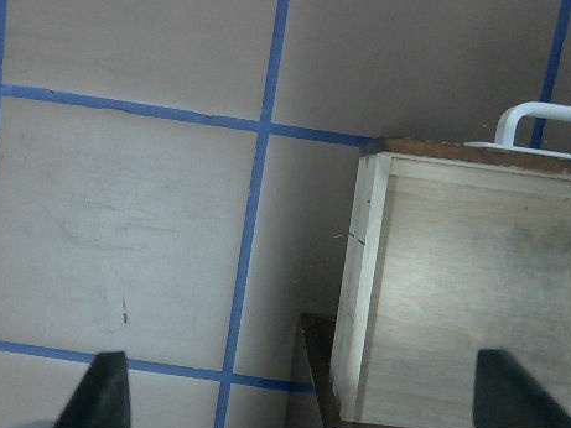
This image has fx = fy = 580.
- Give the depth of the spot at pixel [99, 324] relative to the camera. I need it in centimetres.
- 53.1 centimetres
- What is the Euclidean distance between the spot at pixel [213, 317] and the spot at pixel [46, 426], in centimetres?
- 19.4 centimetres
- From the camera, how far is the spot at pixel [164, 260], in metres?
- 0.525 metres
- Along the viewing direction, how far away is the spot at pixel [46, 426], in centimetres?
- 54.2 centimetres
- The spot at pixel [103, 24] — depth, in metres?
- 0.494 metres
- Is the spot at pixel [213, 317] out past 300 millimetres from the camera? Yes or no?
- yes
